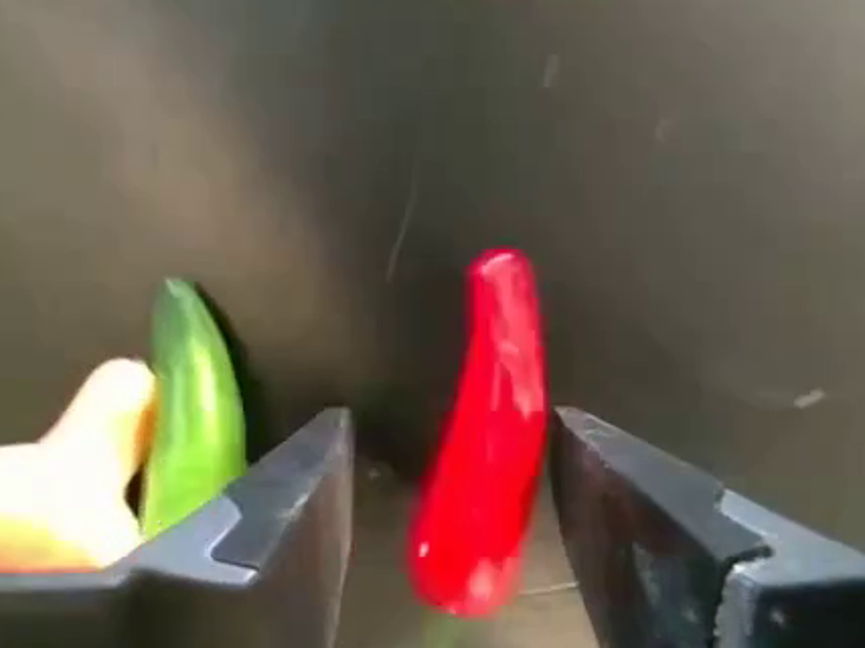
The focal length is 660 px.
**Needed: the hand-frame displacement taking the fingertips to the green pepper at column 191, row 414. A rough figure will do.**
Should be 4 cm left, 1 cm up and 0 cm back.

**does the red pepper at column 489, row 424 fall within 2 cm of gripper tips
(Y/N)**
Y

